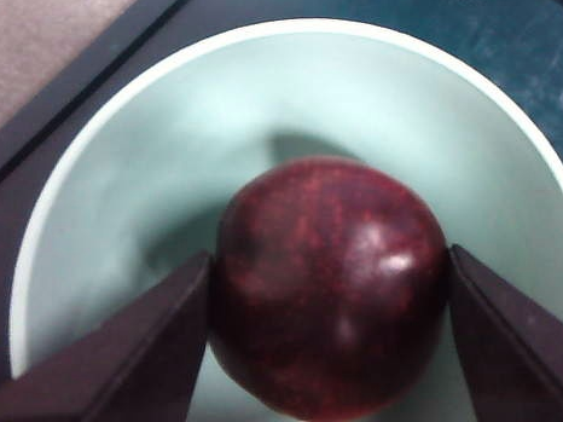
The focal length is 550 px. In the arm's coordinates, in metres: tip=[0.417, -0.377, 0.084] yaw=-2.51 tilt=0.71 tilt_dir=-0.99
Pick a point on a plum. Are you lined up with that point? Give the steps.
Plum: at (329, 283)
Going straight down, the gripper lands at: (336, 264)
Gap right in the picture: about -0.002 m
Gap up in the picture: about -0.005 m
Picture right, in the arm's axes = (cos(yaw), sin(yaw)) = (cos(-2.51), sin(-2.51)) = (-0.807, -0.590)
Picture up, in the arm's axes = (-sin(yaw), cos(yaw)) = (0.590, -0.807)
Move = gap right * picture right + gap up * picture up = -0.002 * (-0.807, -0.590) + (-0.005) * (0.590, -0.807) = (-0.001, 0.005) m
Target = tip + move = (0.417, -0.377) + (-0.001, 0.005) = (0.416, -0.372) m
Length of the move = sqrt((-0.001)^2 + 0.005^2) = 0.005 m
Lined up (within 0.02 m)? 0.005 < 0.02, so yes
